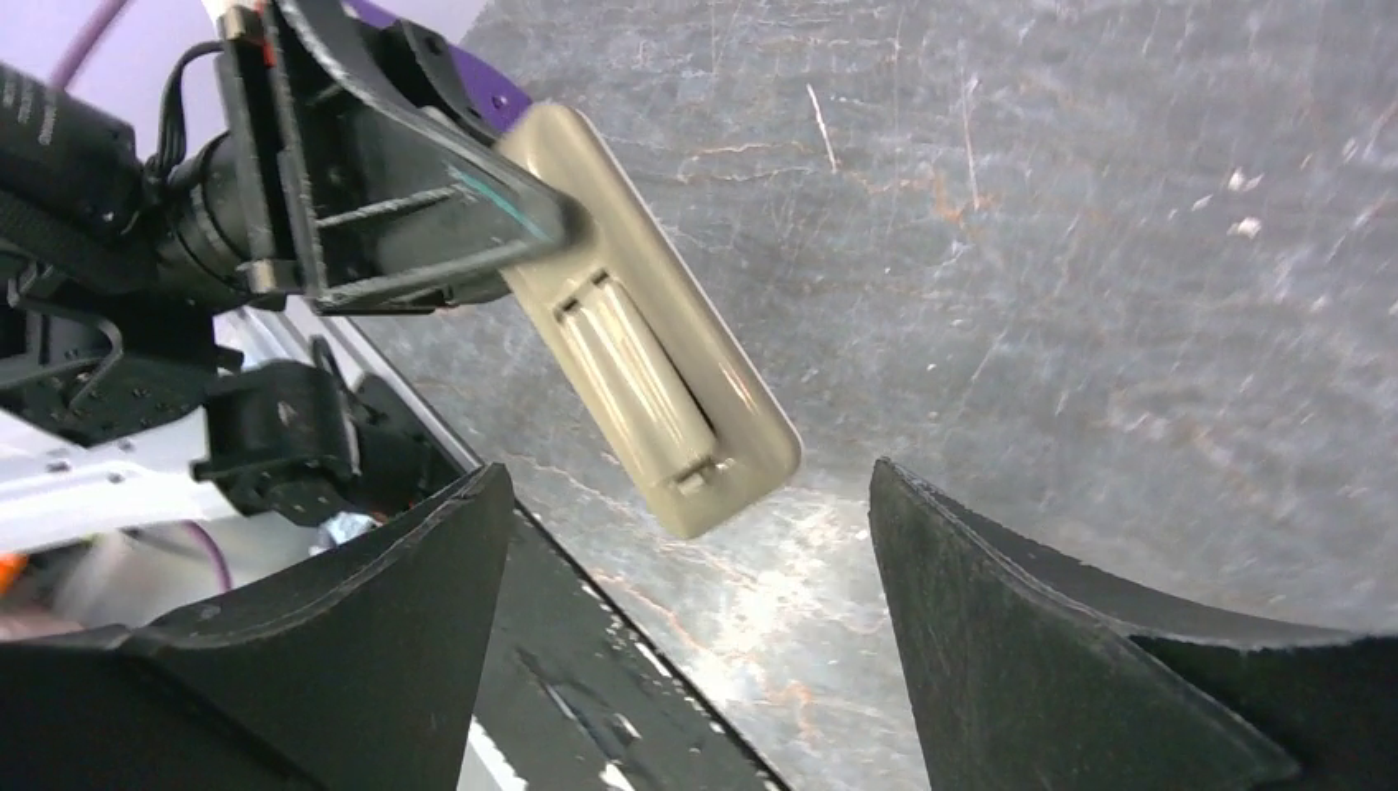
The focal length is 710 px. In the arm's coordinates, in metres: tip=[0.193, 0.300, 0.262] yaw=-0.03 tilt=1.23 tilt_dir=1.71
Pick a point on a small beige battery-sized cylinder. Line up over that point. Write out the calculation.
Small beige battery-sized cylinder: at (701, 435)
Where the gripper would land: (903, 562)
Offset right in the picture ≈ -0.016 m
Offset up in the picture ≈ 0.021 m
Picture right, in the arm's axes = (cos(yaw), sin(yaw)) = (cos(-0.03), sin(-0.03)) = (1.000, -0.030)
Picture up, in the arm's axes = (-sin(yaw), cos(yaw)) = (0.030, 1.000)
Move = offset right × picture right + offset up × picture up = -0.016 × (1.000, -0.030) + 0.021 × (0.030, 1.000) = (-0.015, 0.021) m
Goal = tip + move = (0.193, 0.300) + (-0.015, 0.021) = (0.178, 0.321) m
Length of the move = √((-0.015)² + 0.021²) = 0.026 m
Lined up already (within 0.02 m)? 0.026 ≥ 0.02, so no
